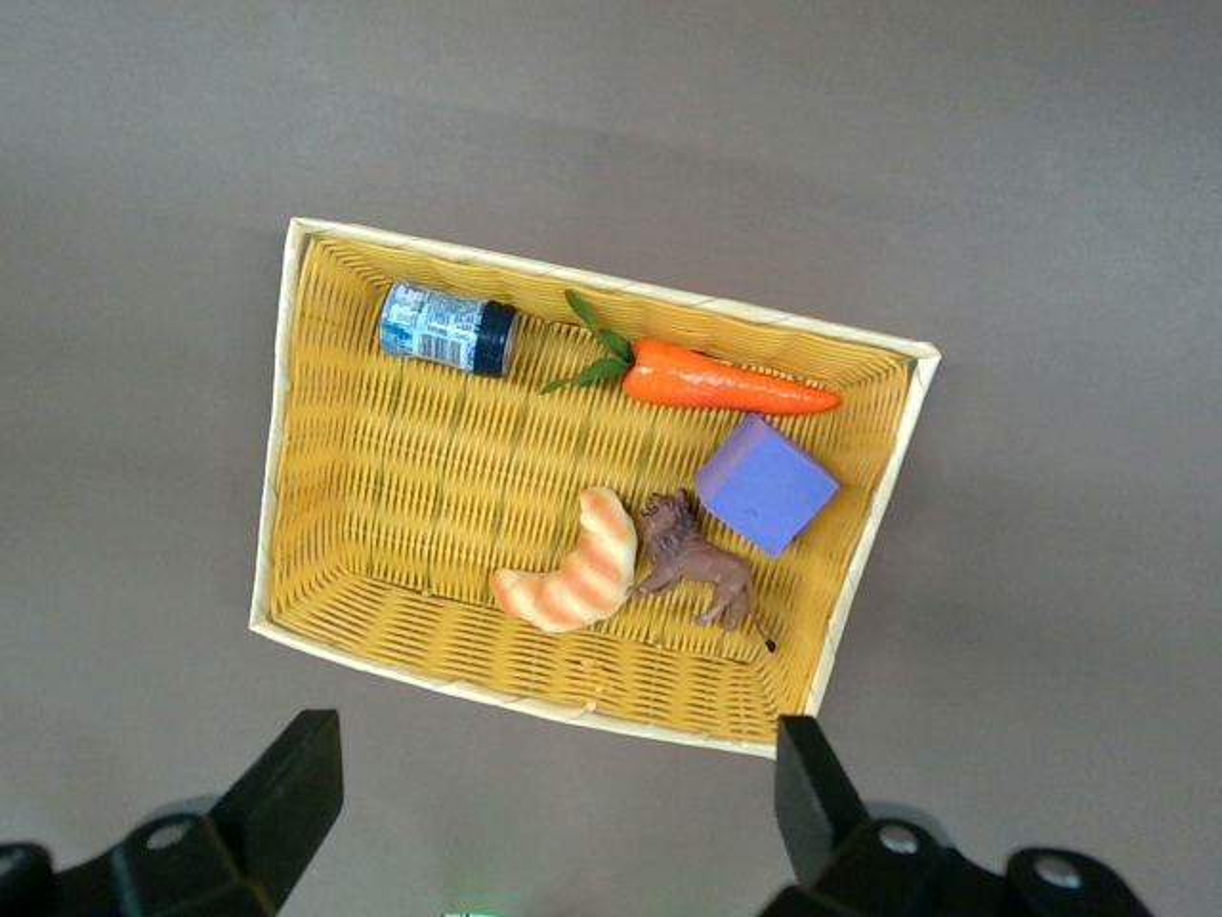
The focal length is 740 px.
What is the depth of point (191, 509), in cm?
55.2
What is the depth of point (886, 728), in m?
0.564
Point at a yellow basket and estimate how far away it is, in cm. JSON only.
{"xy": [283, 440], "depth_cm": 46.9}
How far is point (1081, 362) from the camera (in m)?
0.492
